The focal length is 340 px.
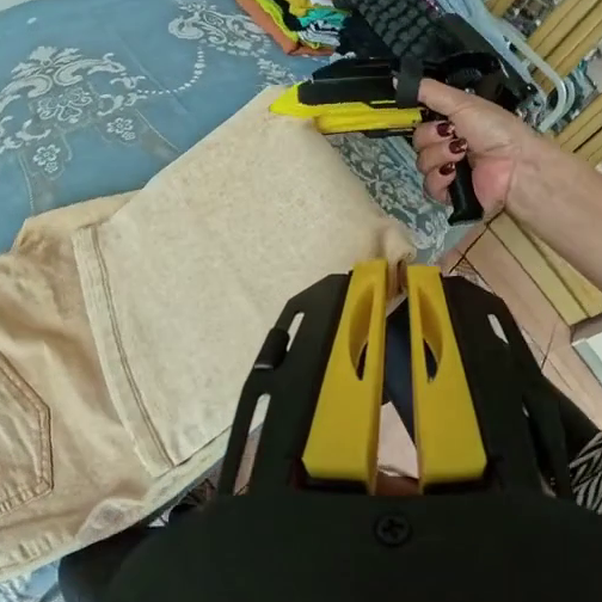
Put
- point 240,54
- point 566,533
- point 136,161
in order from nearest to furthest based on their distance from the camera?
point 566,533 < point 136,161 < point 240,54

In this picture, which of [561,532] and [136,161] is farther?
[136,161]

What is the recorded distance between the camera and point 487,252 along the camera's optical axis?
1.884 meters

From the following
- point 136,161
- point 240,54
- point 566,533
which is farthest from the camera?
point 240,54

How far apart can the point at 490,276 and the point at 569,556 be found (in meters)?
2.086

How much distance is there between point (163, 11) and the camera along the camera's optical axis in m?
0.737

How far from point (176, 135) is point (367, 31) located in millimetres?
520

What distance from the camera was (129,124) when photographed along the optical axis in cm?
57.7

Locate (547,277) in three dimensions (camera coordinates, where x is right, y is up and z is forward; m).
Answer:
(1.599, 0.138, 1.802)

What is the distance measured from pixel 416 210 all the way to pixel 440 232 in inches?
2.98

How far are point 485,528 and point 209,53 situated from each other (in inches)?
38.92

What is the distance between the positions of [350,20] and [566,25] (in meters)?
1.233

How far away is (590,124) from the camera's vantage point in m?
1.185

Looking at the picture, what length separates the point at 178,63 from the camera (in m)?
0.679

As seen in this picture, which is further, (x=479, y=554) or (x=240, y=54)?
(x=240, y=54)

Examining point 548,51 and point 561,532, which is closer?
point 561,532

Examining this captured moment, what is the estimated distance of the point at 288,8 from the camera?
0.746 metres

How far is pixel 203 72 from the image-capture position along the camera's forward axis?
2.261 feet

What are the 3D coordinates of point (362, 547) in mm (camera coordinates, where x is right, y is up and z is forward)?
(8, -41, 47)

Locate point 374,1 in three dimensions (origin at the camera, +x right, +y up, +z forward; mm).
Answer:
(118, 668, 563)

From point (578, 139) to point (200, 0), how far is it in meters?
1.952

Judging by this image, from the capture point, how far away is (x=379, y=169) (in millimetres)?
717

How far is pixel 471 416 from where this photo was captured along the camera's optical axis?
0.218ft
